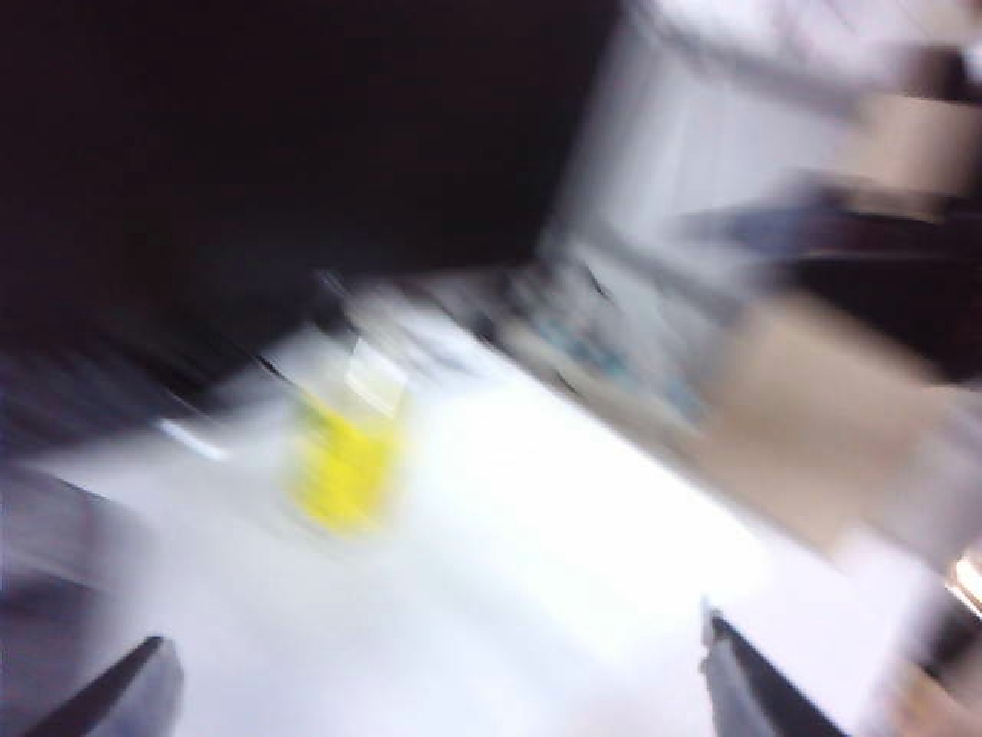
Is the gripper going to be short of the bottle @ column 349, row 462 even after moving 20 cm in the direction it points?
1: Yes
2: No
1
Determine the left-right offset of the bottle @ column 349, row 462 from the fingertips.
1: 8.4 cm right
2: 8.4 cm left
2
